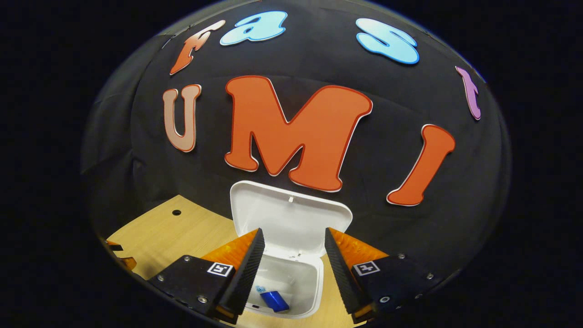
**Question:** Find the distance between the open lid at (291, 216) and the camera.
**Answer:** 19.4 cm from the camera.

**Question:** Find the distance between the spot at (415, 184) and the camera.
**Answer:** 29.9 cm from the camera.

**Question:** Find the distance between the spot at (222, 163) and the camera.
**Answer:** 41.4 cm from the camera.

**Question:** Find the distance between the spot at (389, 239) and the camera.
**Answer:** 42.9 cm from the camera.

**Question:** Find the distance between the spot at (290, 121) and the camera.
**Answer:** 30.6 cm from the camera.

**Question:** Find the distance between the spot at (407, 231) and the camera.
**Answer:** 38.8 cm from the camera.

